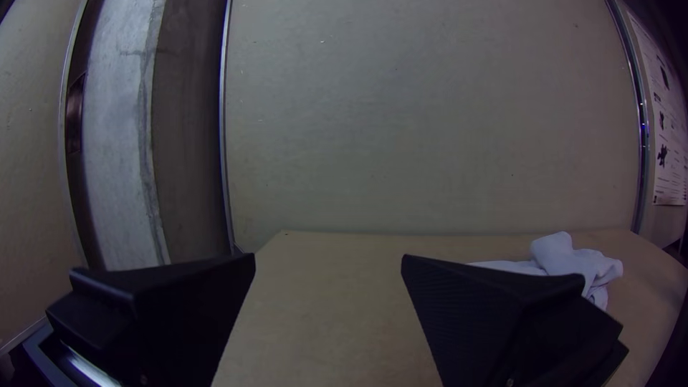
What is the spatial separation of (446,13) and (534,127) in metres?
0.36

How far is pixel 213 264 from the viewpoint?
0.07 meters

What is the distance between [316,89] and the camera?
538mm

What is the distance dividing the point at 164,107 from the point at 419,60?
0.59m

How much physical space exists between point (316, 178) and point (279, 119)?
0.560ft

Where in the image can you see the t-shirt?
(569, 259)

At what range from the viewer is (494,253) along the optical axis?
39.4 centimetres

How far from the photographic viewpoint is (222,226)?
0.69m

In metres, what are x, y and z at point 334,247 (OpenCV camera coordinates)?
(0.011, 0.095, 0.454)

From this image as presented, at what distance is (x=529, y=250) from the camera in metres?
0.38

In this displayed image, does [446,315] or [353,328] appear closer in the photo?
[446,315]

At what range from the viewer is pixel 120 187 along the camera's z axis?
447 millimetres

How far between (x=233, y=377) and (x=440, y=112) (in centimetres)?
59.1

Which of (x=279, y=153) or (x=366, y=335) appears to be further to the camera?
(x=279, y=153)

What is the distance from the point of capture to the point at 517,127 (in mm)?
457

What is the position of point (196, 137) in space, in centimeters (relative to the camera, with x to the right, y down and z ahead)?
(-33.7, -14.9, 55.5)

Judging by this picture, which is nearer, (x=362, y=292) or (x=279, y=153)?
(x=362, y=292)

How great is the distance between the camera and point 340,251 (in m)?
0.44
